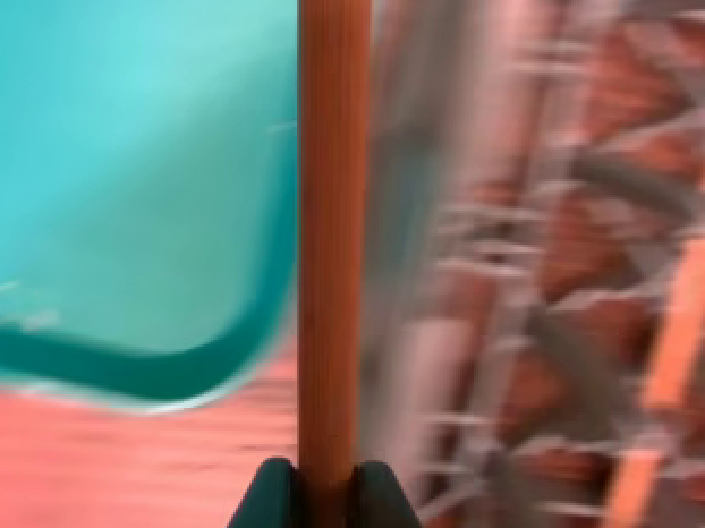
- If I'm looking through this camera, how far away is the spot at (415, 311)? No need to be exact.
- 25 cm.
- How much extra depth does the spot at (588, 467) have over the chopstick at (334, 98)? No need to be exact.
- 20 cm.
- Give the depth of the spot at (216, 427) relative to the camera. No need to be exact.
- 27 cm.
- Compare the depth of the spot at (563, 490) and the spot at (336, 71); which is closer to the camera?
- The spot at (336, 71).
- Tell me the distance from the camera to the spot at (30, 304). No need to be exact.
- 25 cm.
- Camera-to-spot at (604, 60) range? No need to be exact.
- 24 cm.
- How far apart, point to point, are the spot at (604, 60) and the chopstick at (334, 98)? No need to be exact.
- 19 cm.
